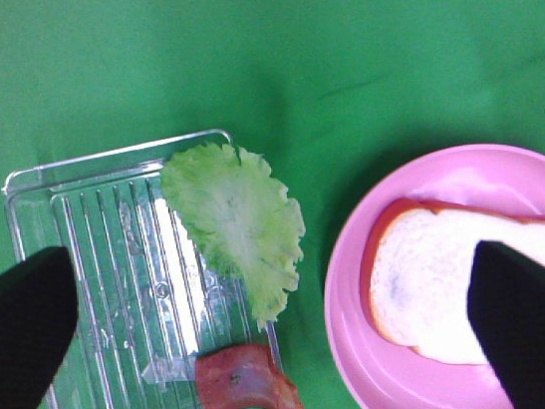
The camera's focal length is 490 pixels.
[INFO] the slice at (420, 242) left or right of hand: right
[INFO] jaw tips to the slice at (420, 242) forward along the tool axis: 17.6 cm
